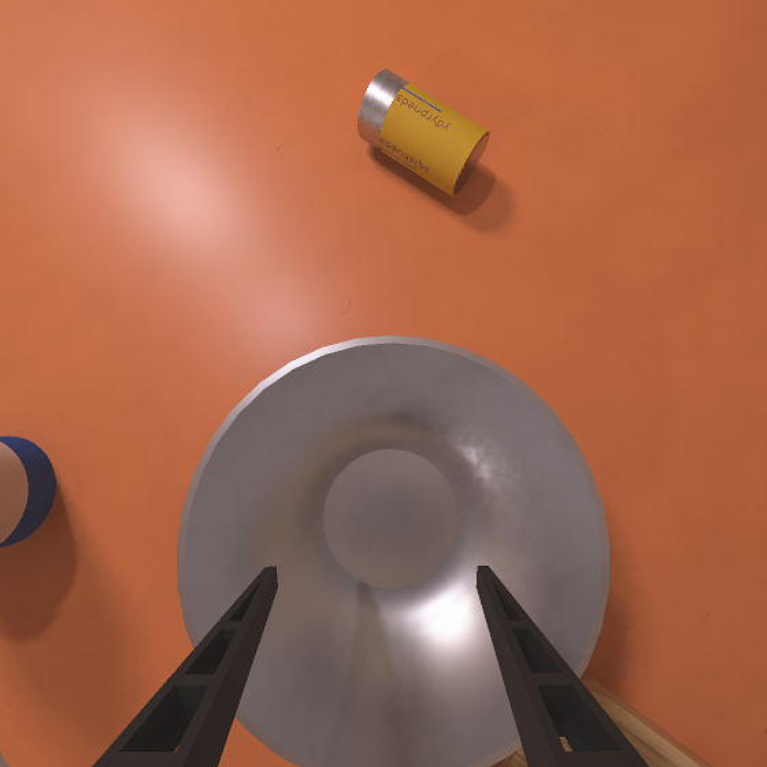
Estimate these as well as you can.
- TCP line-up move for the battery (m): right: 0.020, up: 0.163
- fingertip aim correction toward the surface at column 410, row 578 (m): right: 0.015, down: 0.050
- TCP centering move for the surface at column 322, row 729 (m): left: 0.021, down: 0.075
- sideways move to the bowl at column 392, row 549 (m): right: 0.006
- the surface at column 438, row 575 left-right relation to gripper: right
